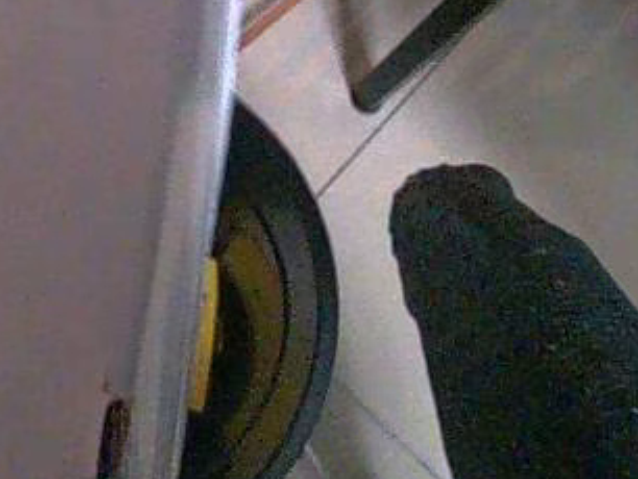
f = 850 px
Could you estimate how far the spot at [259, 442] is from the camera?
About 41 cm.
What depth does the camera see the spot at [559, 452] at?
About 7 cm.
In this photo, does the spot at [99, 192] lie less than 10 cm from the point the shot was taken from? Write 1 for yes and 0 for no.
1
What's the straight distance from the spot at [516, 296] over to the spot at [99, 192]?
About 4 cm.
